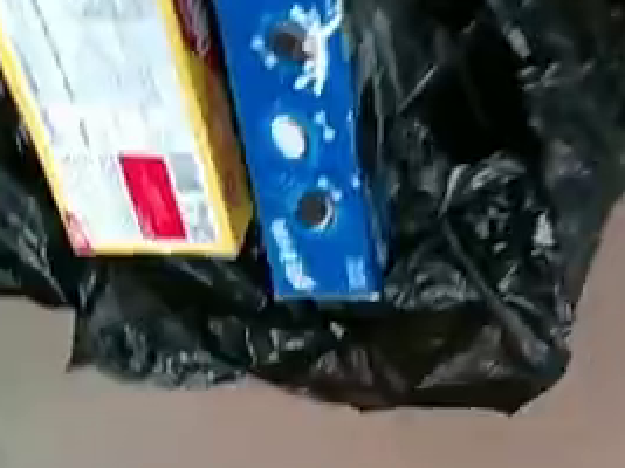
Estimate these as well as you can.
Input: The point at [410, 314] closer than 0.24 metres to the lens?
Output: no
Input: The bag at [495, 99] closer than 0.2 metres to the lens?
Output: no
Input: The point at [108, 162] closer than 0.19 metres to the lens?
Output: no
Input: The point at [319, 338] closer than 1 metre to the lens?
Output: yes
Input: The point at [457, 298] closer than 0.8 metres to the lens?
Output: yes
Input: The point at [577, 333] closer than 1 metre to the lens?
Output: yes
